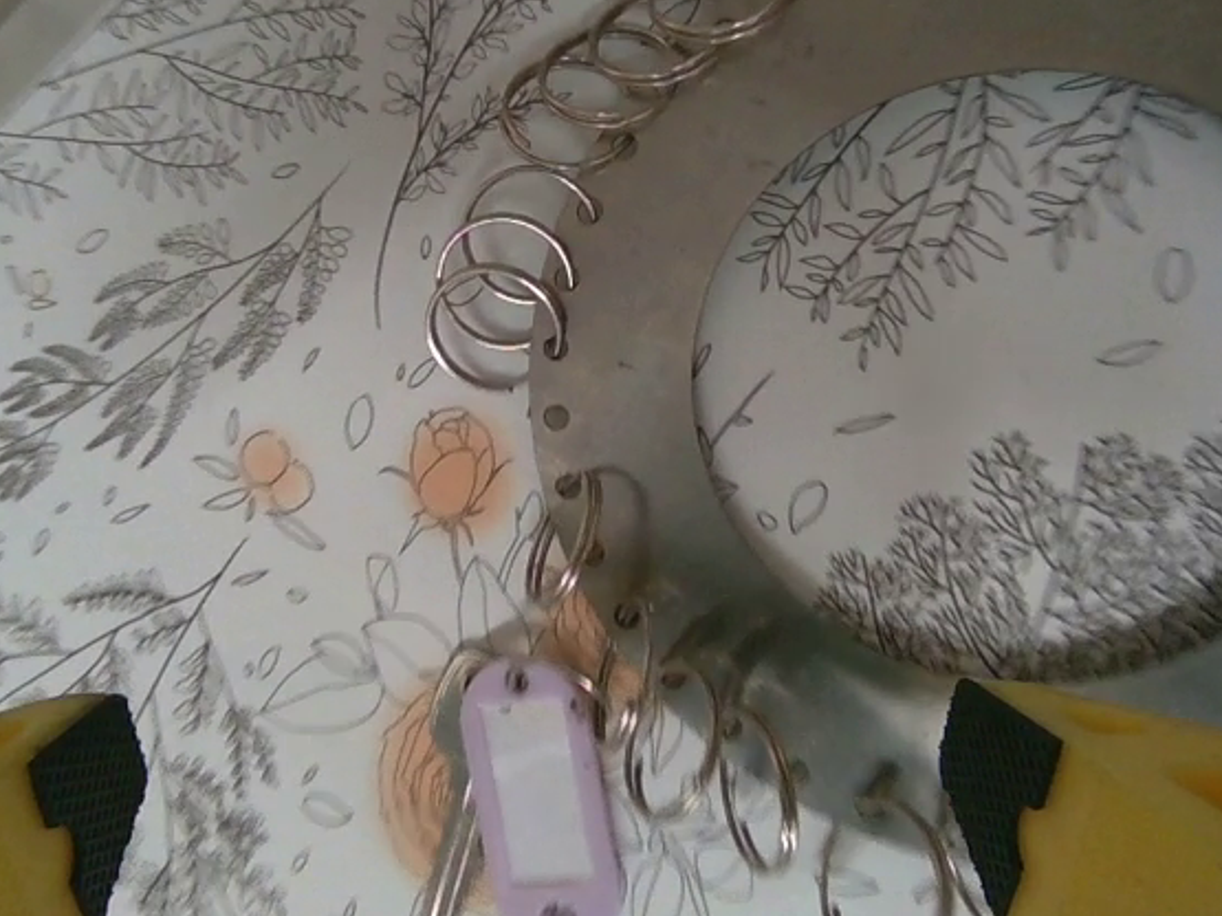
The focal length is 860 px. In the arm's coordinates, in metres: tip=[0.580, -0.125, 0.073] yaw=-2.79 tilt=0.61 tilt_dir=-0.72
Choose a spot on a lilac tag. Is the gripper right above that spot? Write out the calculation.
Lilac tag: pixel (533, 776)
Going straight down, the gripper lands at: (634, 641)
Gap right in the image ≈ -0.018 m
Gap up in the image ≈ -0.022 m
Image right, in the arm's axes = (cos(yaw), sin(yaw)) = (cos(-2.79), sin(-2.79)) = (-0.939, -0.344)
Image up, in the arm's axes = (-sin(yaw), cos(yaw)) = (0.344, -0.939)
Move = gap right × image right + gap up × image up = -0.018 × (-0.939, -0.344) + (-0.022) × (0.344, -0.939) = (0.009, 0.027) m
Goal = tip + move = (0.580, -0.125) + (0.009, 0.027) = (0.589, -0.098) m
Distance to move = √(0.009² + 0.027²) = 0.028 m
Lined up (within 0.02 m)? 0.028 ≥ 0.02, so no
